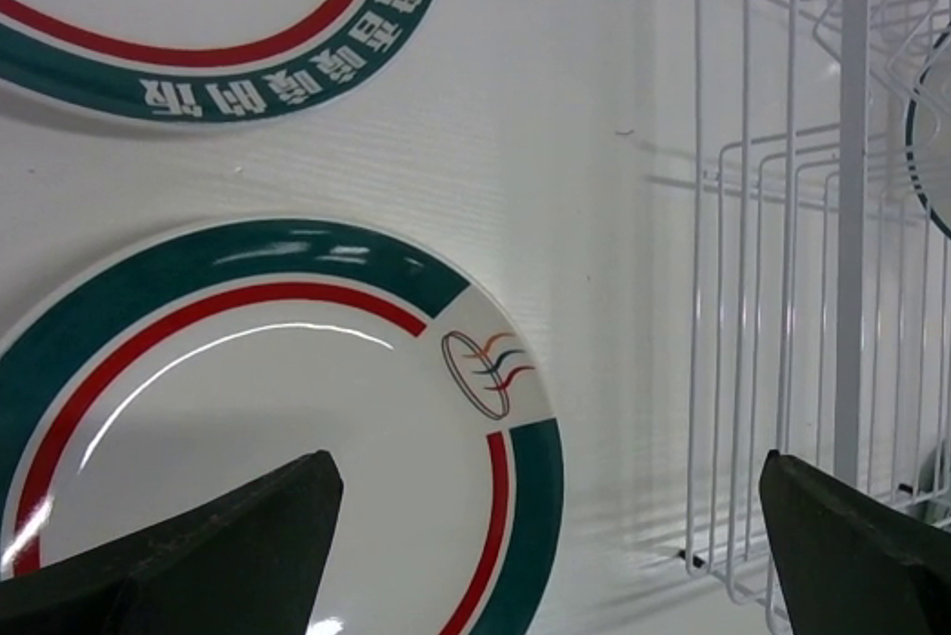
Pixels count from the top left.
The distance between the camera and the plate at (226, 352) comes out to 0.228 m.
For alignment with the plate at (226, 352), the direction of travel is left.
